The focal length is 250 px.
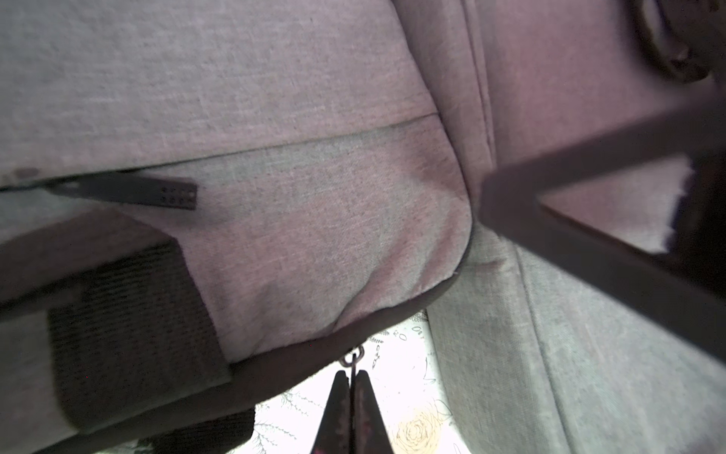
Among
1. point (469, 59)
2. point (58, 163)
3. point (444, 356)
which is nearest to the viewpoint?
point (58, 163)

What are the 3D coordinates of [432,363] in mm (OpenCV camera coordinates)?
(45, 77, 155)

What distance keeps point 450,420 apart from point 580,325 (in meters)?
0.10

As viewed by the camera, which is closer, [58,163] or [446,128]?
[58,163]

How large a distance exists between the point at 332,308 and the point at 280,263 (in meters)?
0.02

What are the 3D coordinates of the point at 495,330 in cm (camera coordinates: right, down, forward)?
(5.7, 3.9, 10.5)

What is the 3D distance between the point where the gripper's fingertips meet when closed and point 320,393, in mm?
56

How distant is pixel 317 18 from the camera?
0.311 feet

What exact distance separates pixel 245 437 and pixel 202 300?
2.76 inches

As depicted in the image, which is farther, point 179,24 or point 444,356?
point 444,356

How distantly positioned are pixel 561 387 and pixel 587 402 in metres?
0.01

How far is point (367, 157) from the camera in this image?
9.5cm

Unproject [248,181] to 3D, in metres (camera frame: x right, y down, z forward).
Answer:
(-0.036, -0.015, 0.083)

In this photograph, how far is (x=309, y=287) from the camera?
0.282ft

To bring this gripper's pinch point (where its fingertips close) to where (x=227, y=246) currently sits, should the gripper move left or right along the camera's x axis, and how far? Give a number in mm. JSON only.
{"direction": "left", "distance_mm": 41}

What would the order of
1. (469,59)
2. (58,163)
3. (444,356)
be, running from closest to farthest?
(58,163) < (469,59) < (444,356)

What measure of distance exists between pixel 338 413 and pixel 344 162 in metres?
0.07

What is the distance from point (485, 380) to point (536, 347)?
3.4 cm

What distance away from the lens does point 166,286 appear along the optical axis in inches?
2.86

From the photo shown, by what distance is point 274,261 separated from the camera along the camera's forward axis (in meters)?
0.08

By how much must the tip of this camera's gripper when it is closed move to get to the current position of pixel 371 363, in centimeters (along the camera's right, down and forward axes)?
(0.7, 2.1, 4.9)

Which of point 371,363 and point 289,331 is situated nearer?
point 289,331

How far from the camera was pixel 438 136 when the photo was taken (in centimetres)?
10.4

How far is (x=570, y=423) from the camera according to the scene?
0.10 metres

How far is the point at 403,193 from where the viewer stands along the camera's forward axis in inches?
3.86

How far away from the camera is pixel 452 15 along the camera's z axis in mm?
97

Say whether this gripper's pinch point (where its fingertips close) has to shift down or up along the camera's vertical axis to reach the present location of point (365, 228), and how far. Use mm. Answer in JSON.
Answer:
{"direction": "up", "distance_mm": 51}
